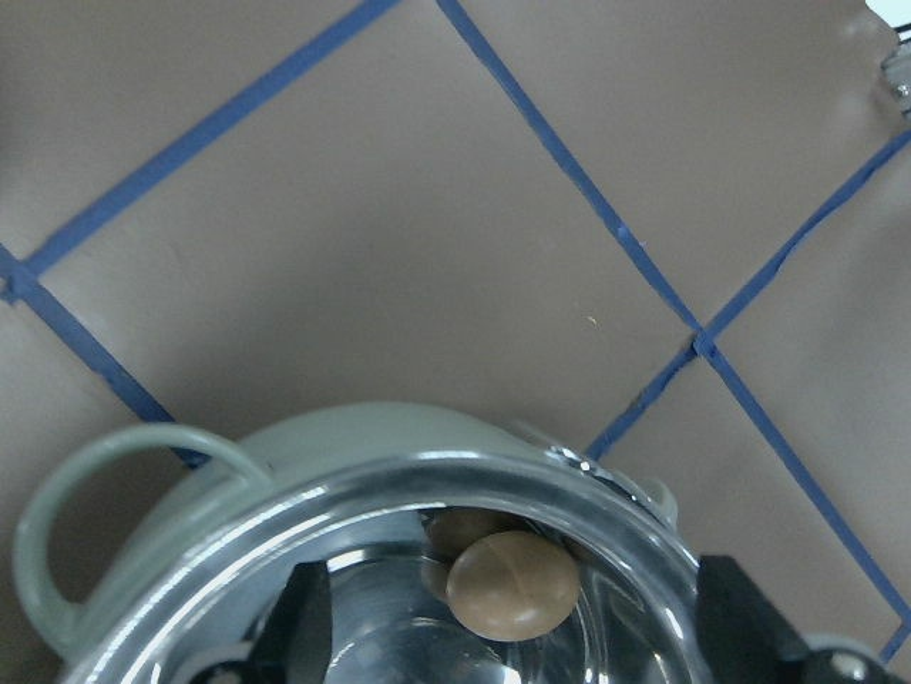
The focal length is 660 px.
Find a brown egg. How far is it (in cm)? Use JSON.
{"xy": [514, 580], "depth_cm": 26.7}
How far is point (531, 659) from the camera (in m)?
0.299
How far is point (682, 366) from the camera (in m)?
0.376
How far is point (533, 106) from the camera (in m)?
0.350
